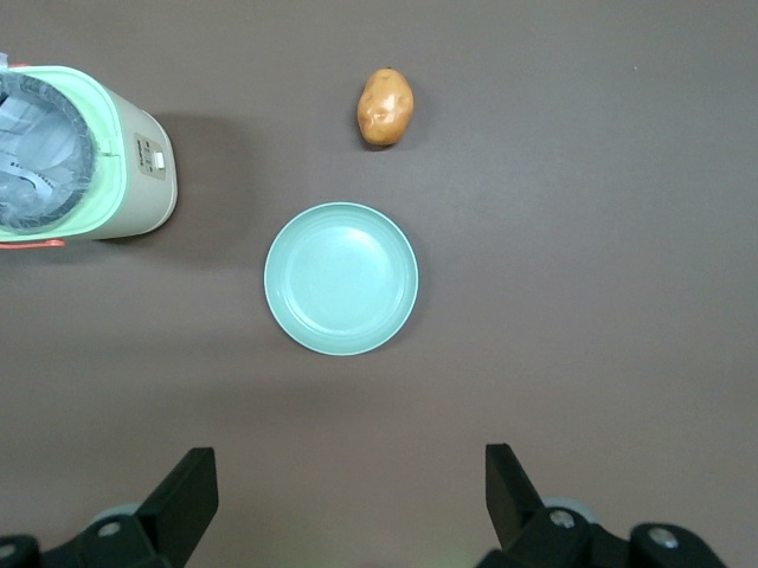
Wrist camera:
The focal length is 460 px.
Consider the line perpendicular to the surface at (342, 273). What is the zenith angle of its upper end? 1 degree
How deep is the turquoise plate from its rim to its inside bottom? 0.013 meters
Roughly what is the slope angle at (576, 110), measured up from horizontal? 0 degrees
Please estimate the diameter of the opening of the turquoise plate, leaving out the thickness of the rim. 0.184 meters
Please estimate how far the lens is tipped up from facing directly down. 4 degrees
